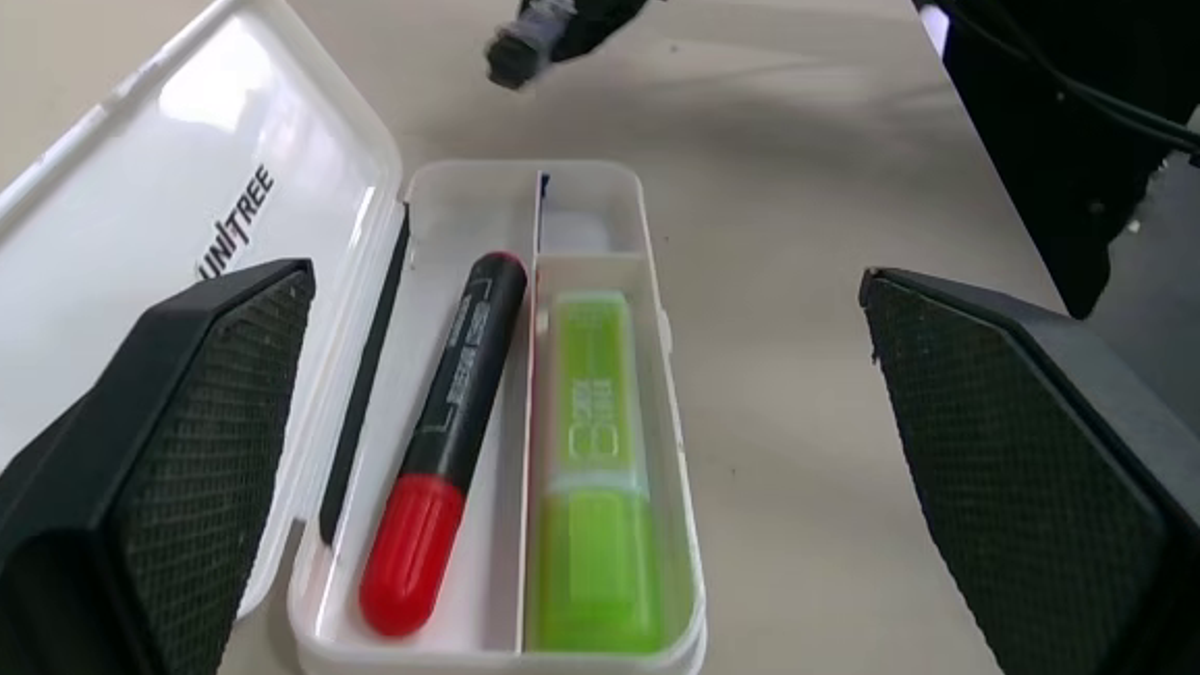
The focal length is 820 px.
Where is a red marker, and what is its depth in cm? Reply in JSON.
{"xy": [422, 516], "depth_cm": 19.8}
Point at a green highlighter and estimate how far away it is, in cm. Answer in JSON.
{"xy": [592, 590], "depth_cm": 18.2}
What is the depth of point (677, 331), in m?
0.262
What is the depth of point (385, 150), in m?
0.312
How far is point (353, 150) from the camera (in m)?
0.298
